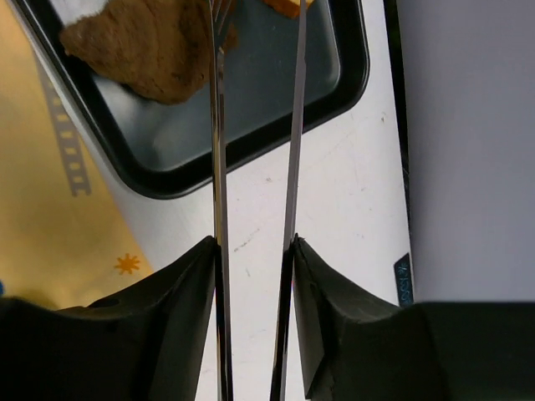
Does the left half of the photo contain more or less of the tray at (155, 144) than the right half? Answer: More
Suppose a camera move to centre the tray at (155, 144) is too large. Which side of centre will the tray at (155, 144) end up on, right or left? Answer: Right
